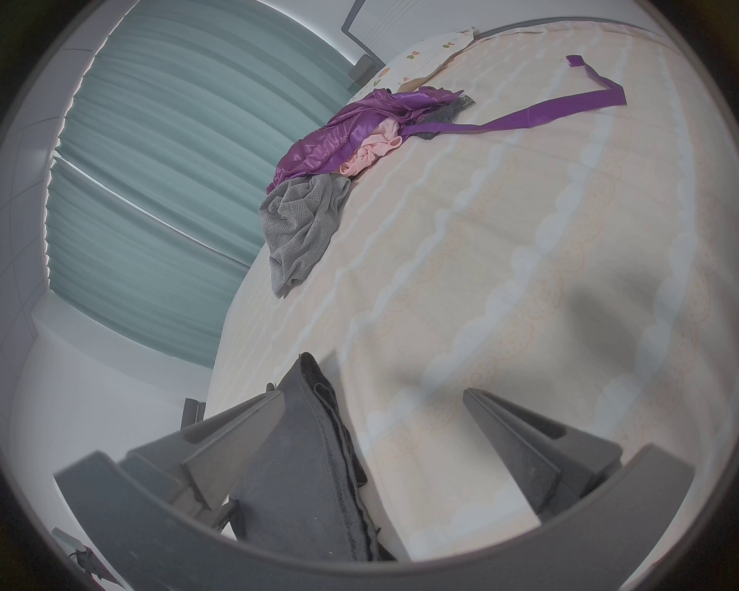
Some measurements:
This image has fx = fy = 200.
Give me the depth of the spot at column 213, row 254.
About 133.8 centimetres.
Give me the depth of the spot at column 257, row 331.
About 43.3 centimetres.
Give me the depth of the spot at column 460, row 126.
About 17.8 centimetres.
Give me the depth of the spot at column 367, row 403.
About 13.5 centimetres.
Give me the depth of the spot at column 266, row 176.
About 116.5 centimetres.
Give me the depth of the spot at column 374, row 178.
About 29.8 centimetres.
